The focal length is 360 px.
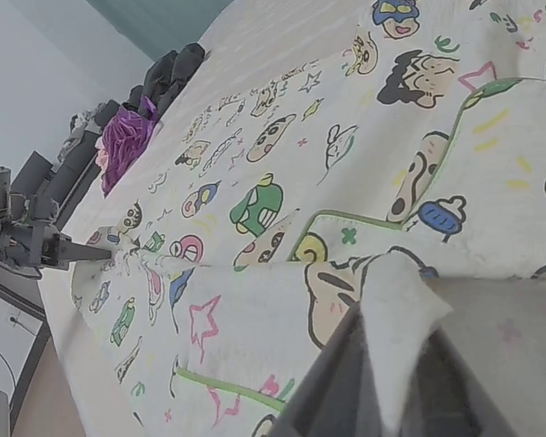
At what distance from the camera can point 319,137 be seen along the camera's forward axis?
0.25 metres

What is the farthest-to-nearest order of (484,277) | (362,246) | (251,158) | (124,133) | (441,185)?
(124,133) → (251,158) → (362,246) → (441,185) → (484,277)

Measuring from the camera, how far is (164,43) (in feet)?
8.11

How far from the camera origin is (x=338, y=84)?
0.27m

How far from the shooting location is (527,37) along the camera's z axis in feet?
0.43

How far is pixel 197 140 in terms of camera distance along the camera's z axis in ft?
1.65

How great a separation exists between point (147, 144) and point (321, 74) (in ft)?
2.00

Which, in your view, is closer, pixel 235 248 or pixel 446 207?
pixel 446 207

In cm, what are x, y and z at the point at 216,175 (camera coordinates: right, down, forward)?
(-5.8, -4.2, 37.5)

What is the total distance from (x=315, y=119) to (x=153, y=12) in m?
2.50

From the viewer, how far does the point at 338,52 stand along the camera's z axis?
11.73 inches

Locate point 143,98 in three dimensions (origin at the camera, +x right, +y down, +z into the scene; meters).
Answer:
(-0.334, -0.279, 0.881)

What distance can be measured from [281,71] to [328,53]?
0.09 meters

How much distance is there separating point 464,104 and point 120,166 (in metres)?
0.83

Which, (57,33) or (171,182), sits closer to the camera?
(171,182)

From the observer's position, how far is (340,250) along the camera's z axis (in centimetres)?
16.4

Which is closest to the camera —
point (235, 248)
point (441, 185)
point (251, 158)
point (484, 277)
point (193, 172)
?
point (484, 277)

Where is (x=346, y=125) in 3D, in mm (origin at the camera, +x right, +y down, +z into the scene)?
(47, -60, 228)

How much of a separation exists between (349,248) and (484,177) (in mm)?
67

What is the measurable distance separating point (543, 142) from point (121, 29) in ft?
10.14

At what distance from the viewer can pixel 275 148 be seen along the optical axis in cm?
29.2

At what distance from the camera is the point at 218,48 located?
2.981ft

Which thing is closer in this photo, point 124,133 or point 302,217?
point 302,217
